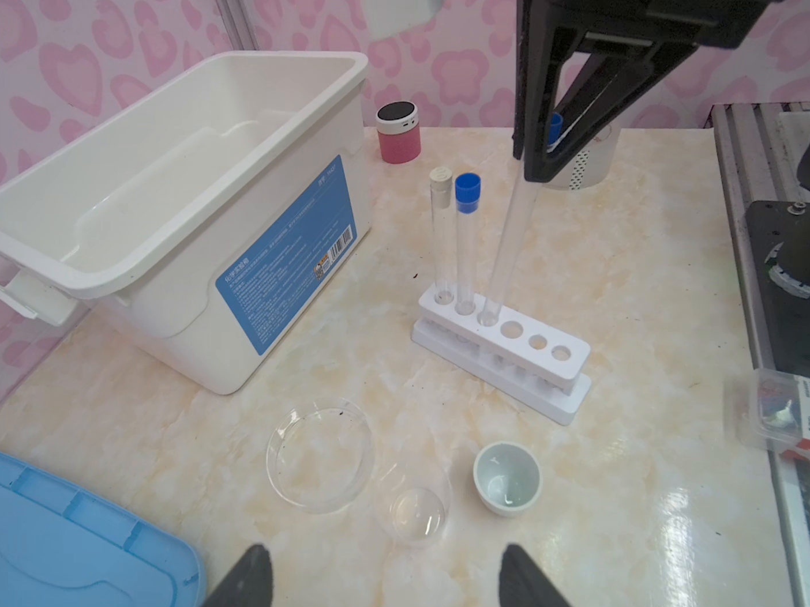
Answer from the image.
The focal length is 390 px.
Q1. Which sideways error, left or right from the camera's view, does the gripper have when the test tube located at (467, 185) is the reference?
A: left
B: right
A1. A: left

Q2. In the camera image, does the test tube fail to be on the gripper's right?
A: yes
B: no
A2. B: no

